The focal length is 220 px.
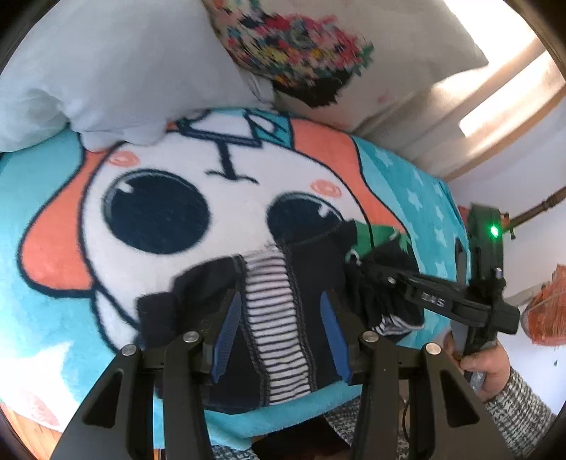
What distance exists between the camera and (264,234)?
21.5 cm

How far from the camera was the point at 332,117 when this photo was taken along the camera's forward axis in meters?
0.30

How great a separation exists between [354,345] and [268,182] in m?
0.20

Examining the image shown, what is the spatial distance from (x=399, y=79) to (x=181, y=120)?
0.28 m

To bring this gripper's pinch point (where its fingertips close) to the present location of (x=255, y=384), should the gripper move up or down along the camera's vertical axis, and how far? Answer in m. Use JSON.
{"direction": "down", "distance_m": 0.067}

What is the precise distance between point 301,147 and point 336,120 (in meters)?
0.10

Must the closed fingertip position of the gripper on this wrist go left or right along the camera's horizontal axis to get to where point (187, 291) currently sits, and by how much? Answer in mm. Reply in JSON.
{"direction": "left", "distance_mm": 62}

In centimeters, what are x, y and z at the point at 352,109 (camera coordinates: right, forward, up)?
(10.5, 26.7, 18.9)

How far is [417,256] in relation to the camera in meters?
0.34

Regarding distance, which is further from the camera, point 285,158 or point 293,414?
point 285,158

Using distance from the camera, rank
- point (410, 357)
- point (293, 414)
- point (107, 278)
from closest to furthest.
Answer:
point (410, 357) → point (107, 278) → point (293, 414)

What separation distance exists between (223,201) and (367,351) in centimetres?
18.2

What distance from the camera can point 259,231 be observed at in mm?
214

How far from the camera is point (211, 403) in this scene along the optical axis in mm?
111

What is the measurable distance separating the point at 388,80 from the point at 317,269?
0.25 metres

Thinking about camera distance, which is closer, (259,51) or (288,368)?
(288,368)

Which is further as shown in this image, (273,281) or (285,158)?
(285,158)

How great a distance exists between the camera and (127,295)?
0.450 feet

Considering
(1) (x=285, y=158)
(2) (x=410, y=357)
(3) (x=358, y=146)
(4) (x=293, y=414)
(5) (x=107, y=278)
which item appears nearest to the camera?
(2) (x=410, y=357)

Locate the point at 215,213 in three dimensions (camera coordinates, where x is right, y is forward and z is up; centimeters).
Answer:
(-6.2, 20.0, 2.3)

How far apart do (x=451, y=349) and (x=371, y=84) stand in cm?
31.1

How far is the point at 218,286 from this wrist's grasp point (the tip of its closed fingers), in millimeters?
47

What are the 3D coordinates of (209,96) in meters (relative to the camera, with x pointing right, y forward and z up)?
(-0.083, 0.203, 0.163)

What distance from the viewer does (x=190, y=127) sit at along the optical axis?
0.719 feet

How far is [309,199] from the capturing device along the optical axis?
10.13 inches

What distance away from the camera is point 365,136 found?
407 mm

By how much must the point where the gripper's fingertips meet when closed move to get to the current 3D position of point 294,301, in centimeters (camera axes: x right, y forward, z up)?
(1.2, 4.4, -1.8)
